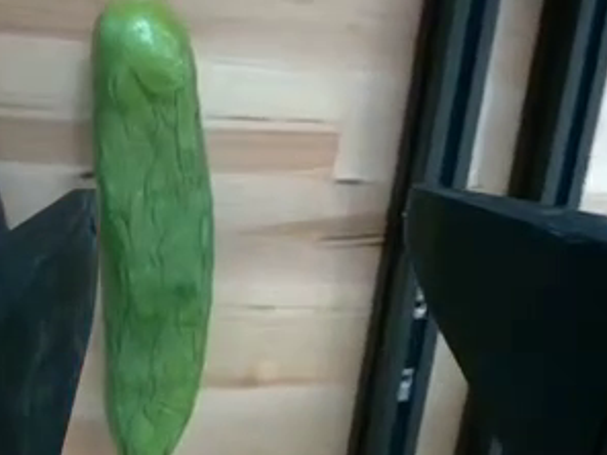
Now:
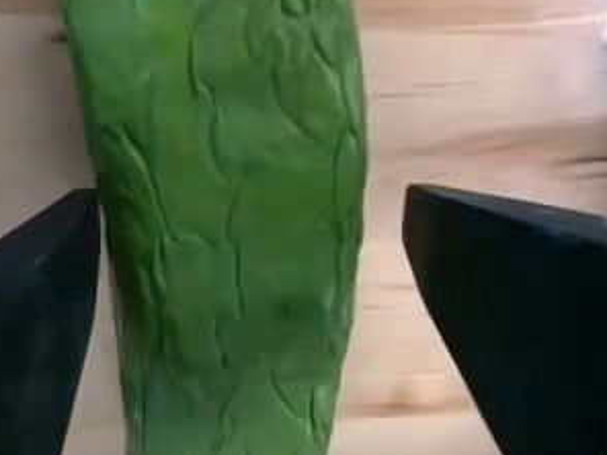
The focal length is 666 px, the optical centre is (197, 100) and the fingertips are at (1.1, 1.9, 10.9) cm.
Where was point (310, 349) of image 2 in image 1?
[193, 310]
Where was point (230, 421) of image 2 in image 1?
[157, 348]
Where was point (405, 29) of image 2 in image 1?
[242, 173]
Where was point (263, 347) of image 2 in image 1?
[172, 307]
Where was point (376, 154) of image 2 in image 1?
[225, 230]
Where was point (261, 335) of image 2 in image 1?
[171, 301]
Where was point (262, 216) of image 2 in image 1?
[172, 248]
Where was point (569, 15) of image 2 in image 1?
[315, 167]
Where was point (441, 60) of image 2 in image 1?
[259, 187]
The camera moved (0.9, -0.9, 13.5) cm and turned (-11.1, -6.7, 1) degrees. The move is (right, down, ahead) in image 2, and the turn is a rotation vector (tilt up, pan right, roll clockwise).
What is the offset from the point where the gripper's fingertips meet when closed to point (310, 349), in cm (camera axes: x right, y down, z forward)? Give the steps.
Same point in image 1: (193, 310)
Lens distortion: small
Corrected for the turn = (193, 310) rotated by (11.1, 6.7, -1) degrees = (272, 175)
Parallax in y = 175 - 349 = -174 px
Pixels from centre = 175 - 100 = 75 px
Depth = (focal length · move down - pixels from centre · move ahead) / parallax = (666 · (-0.9) - 75 · 13.5) / (-174) = (-599.4 - 1012.5) / (-174) = -1611.9 / (-174) = 9.3 cm
Right of the camera = (x - centre x) · depth / focal length = (310 - 197) · 9.3 / 666 = 1.6 cm
Down from the camera = (y - centre y) · depth / focal length = (349 - 100) · 9.3 / 666 = 3.5 cm
Offset = (right, down, depth) - fingertips = (1.6, 3.5, 9.3) - (1.1, 1.9, 10.9) = (0.5, 1.6, -1.6) cm
Between the fingers? yes
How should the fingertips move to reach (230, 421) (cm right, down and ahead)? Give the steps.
Same point in image 1: (157, 348)
Lens distortion: small
Corrected for the turn = (157, 348) rotated by (11.1, 6.7, -1) degrees = (238, 209)
Parallax in y = 209 - 421 = -212 px
Pixels from centre = 209 - 100 = 109 px
Depth = (focal length · move down - pixels from centre · move ahead) / parallax = (666 · (-0.9) - 109 · 13.5) / (-212) = (-599.4 - 1471.5) / (-212) = -2070.9 / (-212) = 9.8 cm
Right of the camera = (x - centre x) · depth / focal length = (230 - 197) · 9.8 / 666 = 0.5 cm
Down from the camera = (y - centre y) · depth / focal length = (421 - 100) · 9.8 / 666 = 4.7 cm
Offset = (right, down, depth) - fingertips = (0.5, 4.7, 9.8) - (1.1, 1.9, 10.9) = (-0.6, 2.8, -1.1) cm
Between the fingers? no
